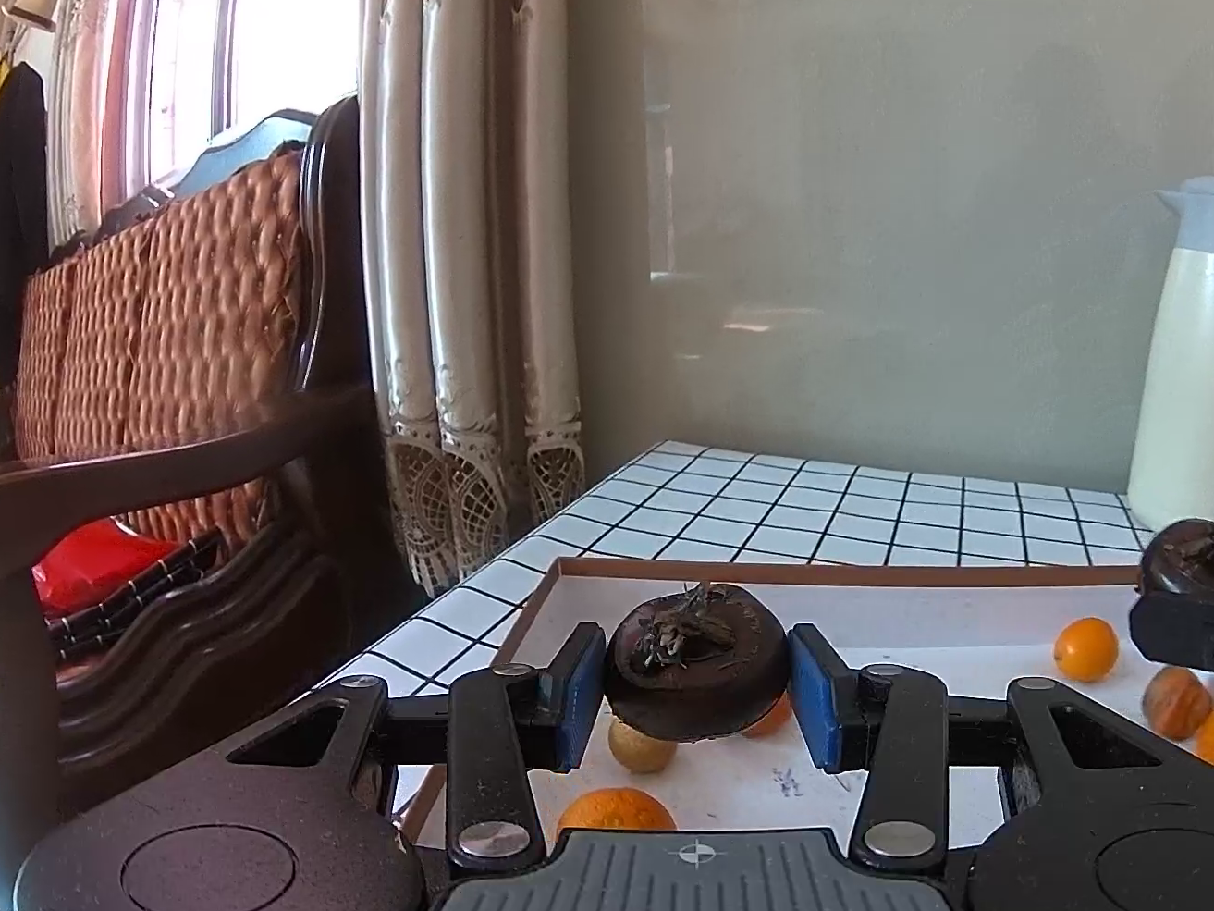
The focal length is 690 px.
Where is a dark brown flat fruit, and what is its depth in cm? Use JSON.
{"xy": [696, 672], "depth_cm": 12.9}
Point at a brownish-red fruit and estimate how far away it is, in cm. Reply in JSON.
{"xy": [1177, 702], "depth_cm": 23.6}
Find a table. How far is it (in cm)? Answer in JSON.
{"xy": [791, 501], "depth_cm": 53.3}
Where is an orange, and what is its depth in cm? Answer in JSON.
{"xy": [618, 811], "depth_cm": 19.8}
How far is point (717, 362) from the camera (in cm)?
66.1
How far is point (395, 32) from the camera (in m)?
0.51
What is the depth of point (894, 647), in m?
0.33
